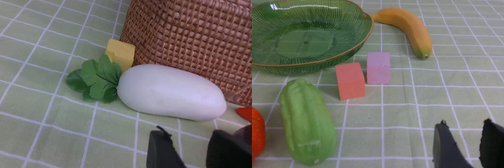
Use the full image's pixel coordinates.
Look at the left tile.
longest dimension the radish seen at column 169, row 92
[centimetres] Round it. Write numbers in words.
eleven centimetres
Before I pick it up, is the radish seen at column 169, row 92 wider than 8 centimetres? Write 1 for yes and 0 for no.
0
